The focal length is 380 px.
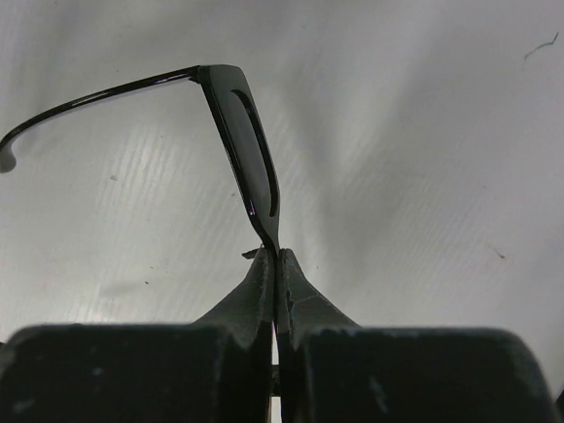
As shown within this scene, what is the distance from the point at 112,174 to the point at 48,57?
0.07m

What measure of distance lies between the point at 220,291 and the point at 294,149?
100mm

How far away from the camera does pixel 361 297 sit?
0.764 feet

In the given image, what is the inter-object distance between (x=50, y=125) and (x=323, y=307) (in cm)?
19.6

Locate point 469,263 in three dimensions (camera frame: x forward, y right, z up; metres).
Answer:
(0.221, 0.110, -0.030)

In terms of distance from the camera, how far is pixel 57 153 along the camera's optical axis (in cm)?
21.4

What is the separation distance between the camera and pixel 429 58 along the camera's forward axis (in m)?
0.19

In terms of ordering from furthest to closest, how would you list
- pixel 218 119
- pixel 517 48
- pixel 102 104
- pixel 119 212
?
pixel 119 212, pixel 102 104, pixel 517 48, pixel 218 119

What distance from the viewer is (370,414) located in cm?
3.0

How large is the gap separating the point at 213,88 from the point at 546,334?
0.25 metres

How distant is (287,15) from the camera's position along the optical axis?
0.602 feet

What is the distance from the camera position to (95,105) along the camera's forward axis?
0.20m

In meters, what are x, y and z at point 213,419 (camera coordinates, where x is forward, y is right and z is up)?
(0.033, -0.006, -0.018)

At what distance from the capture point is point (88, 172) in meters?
0.22

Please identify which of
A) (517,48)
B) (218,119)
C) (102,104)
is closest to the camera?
(218,119)

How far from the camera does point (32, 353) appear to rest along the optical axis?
0.03 m

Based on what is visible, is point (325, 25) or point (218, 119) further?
point (325, 25)

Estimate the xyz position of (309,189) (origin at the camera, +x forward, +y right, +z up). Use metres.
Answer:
(0.212, 0.015, 0.012)

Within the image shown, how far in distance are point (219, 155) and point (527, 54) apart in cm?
16.2

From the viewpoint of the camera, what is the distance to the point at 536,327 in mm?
233

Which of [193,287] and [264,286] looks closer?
[264,286]

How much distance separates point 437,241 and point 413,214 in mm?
22

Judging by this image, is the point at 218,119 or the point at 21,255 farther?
the point at 21,255
